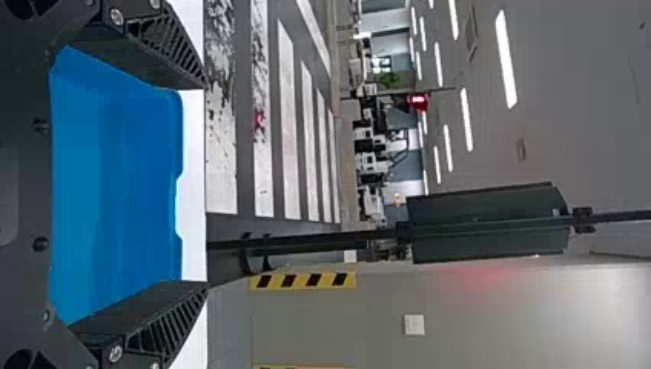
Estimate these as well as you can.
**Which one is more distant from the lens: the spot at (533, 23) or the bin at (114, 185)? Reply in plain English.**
Seen from the camera, of the spot at (533, 23) and the bin at (114, 185) the further one is the spot at (533, 23).

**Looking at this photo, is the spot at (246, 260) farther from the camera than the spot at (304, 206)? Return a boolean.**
False

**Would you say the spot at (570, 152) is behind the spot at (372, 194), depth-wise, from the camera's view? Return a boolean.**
False

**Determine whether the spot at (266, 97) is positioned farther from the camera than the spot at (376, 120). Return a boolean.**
False

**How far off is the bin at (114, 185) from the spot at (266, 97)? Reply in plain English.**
Measured in 3D, the distance from the spot at (266, 97) to the bin at (114, 185) is 2.93 m.

